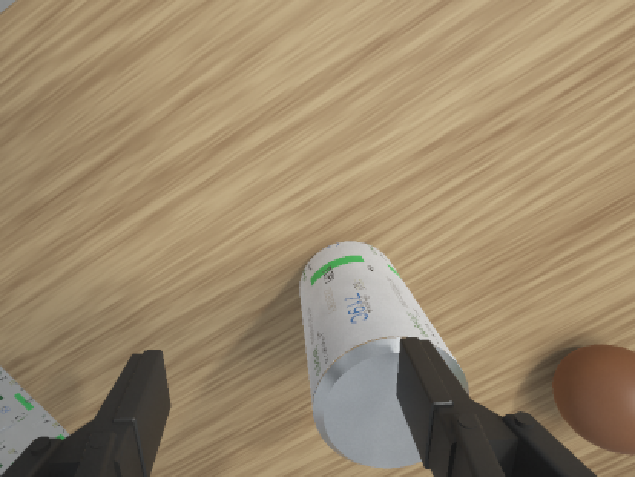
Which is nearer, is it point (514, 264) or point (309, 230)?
point (309, 230)

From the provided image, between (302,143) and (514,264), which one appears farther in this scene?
(514,264)

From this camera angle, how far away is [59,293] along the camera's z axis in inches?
10.84

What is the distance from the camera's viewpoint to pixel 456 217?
0.283 meters

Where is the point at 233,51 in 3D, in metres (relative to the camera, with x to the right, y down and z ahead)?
(-0.049, -0.109, 0.236)

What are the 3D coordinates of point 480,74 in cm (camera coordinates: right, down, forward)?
(9.7, -9.8, 25.4)

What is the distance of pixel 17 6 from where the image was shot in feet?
0.713

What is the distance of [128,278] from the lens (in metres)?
0.276

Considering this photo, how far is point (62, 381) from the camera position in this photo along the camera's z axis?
29.8 centimetres

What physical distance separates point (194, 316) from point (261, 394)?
0.266 feet

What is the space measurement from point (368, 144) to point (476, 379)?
197mm

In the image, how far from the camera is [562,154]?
10.84 inches

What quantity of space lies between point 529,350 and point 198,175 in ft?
0.881

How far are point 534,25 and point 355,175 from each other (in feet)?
0.437

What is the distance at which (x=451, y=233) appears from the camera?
0.287m

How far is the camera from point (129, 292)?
0.280 meters
